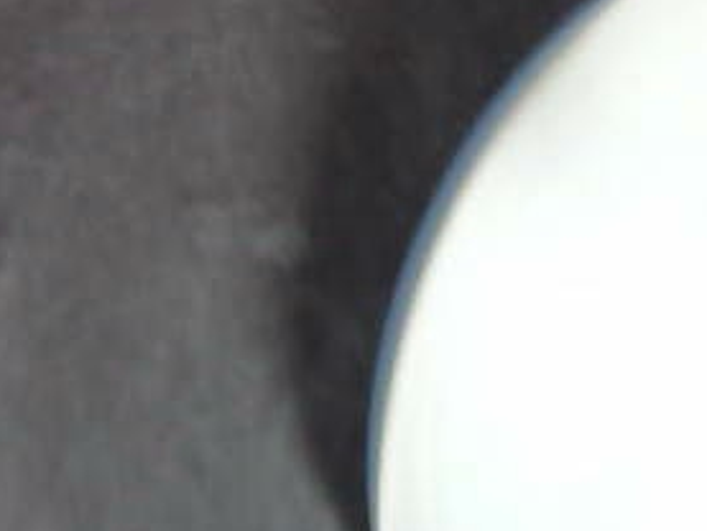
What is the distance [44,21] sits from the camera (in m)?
0.195

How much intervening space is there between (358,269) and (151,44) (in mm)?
51

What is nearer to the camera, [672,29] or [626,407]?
[672,29]

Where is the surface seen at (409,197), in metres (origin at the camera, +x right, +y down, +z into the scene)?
(0.010, -0.012, 0.213)

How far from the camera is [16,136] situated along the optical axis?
0.646ft

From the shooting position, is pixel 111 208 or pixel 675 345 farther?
pixel 675 345

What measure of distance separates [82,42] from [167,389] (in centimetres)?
5.9

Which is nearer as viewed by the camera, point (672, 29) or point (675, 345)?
point (672, 29)

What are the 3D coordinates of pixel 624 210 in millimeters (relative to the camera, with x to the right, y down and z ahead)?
(50, -11, 212)

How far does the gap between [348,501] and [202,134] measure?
0.239ft

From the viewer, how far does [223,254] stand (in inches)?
8.16

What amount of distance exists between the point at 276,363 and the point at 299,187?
1.26 inches

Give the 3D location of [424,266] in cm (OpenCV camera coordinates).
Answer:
(1.1, 0.0, 18.7)

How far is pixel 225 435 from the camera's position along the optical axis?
0.213 meters

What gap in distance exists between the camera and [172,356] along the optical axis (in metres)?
0.208

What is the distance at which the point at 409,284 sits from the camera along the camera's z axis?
0.191 meters

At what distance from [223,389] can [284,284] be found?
22 millimetres

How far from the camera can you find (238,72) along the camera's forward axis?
0.203 meters

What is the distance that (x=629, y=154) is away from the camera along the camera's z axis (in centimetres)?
20.9

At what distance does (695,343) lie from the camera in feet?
0.733
